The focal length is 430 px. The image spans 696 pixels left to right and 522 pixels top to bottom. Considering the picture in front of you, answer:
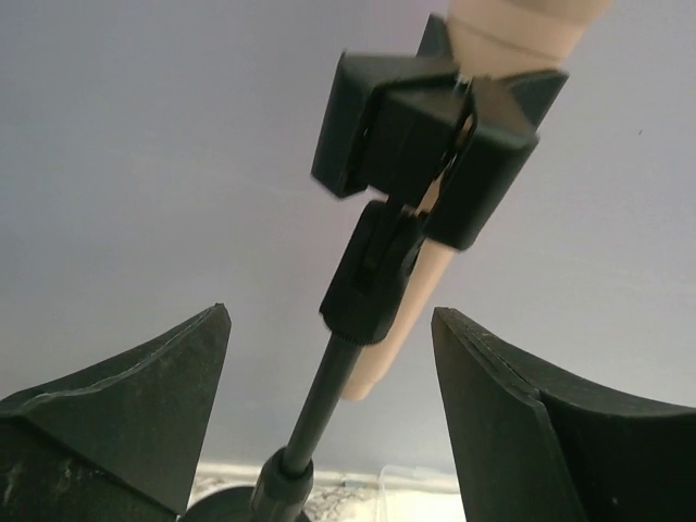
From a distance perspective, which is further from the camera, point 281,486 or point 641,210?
point 641,210

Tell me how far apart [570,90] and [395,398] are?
0.211 m

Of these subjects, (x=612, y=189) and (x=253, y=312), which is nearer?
(x=612, y=189)

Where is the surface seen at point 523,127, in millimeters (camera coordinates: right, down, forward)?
(32, -26, 79)

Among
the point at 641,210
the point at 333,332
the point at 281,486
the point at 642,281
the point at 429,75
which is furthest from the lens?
the point at 642,281

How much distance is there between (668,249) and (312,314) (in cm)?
19.3

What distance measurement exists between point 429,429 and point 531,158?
0.719ft

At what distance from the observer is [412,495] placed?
343 mm

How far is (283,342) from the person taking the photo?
9.75 inches

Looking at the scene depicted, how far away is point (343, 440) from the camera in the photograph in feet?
1.051

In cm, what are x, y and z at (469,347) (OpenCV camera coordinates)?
(3.0, 2.0, 10.7)

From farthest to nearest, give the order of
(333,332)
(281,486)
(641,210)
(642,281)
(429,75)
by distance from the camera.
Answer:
1. (642,281)
2. (641,210)
3. (281,486)
4. (333,332)
5. (429,75)

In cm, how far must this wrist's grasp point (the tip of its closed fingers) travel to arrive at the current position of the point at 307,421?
4.1

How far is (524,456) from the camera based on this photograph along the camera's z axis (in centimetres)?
7.5

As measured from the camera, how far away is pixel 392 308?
119 mm

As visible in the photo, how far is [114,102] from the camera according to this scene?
0.155 m

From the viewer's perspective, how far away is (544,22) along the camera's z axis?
10.1 centimetres

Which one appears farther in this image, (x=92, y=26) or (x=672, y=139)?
(x=672, y=139)

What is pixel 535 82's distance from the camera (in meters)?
0.105

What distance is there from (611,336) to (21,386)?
363 mm

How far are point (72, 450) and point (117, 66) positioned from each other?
13.4cm

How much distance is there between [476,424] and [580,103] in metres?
0.137

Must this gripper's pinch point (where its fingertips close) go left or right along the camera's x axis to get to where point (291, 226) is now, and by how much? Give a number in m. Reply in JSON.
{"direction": "left", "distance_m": 0.021}

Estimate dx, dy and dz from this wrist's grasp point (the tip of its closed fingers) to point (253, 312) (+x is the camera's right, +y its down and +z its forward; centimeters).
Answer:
(-4.6, 0.6, 8.2)

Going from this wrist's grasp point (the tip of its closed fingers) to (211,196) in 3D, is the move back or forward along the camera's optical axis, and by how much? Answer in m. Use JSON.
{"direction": "forward", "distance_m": 0.034}

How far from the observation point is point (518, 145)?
0.244 feet

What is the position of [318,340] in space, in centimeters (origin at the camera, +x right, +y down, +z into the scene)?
(-1.9, 4.4, 25.0)
